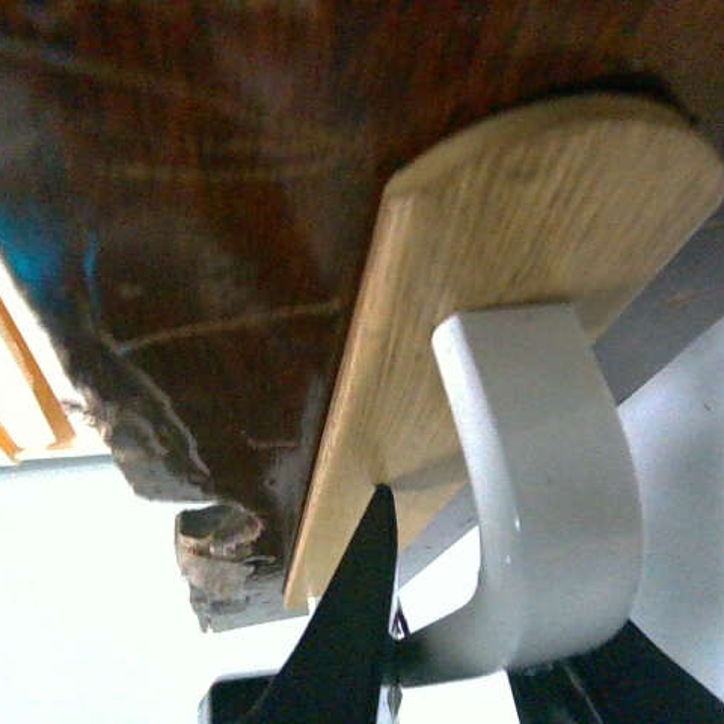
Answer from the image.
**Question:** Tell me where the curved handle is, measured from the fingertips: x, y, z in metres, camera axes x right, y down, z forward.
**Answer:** (0.008, -0.012, -0.046)

